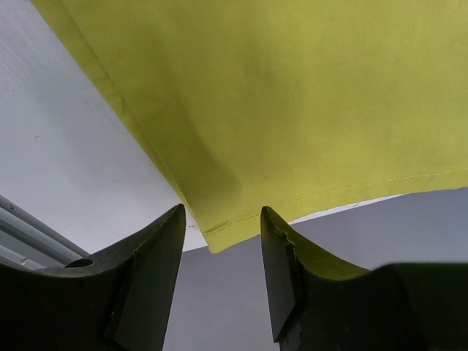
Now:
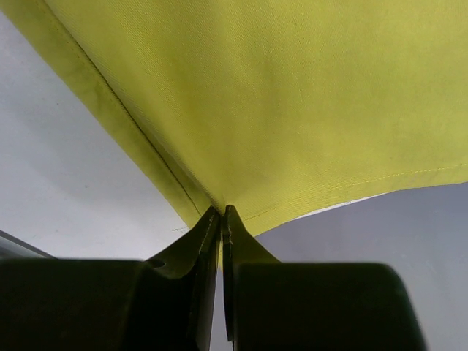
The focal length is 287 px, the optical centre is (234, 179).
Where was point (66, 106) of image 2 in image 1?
[96, 108]
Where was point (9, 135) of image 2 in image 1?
[48, 132]
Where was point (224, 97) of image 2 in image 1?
[231, 102]
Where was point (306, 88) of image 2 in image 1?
[305, 95]
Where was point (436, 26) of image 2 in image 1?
[420, 41]
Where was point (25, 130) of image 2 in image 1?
[61, 128]
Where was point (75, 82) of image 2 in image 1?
[105, 88]
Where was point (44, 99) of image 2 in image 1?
[79, 102]
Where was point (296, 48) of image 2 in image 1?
[294, 60]
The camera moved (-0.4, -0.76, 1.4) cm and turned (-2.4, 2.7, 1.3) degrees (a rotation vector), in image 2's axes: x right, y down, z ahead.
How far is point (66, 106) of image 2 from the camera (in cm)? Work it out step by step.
Same point in image 1: (96, 108)
Lens distortion: small
Corrected for the turn = (96, 108) rotated by (2.4, -2.7, -1.3) degrees = (75, 97)
Shift in x = 75 - 66 = 9 px, too small to triangulate
Estimated depth: about 10.5 cm
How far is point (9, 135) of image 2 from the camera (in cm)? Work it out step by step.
Same point in image 1: (48, 132)
Lens distortion: small
Corrected for the turn = (48, 132) rotated by (2.4, -2.7, -1.3) degrees = (25, 122)
Shift in x = 25 - 9 = 16 px
Pixels from centre = 25 - 234 = -209 px
Depth = (focal length * move right - pixels from centre * move ahead) / shift = (287 * (-0.4) - (-209) * 1.4) / 16 = (-114.8 - (-292.6)) / 16 = 177.8 / 16 = 11.1 cm
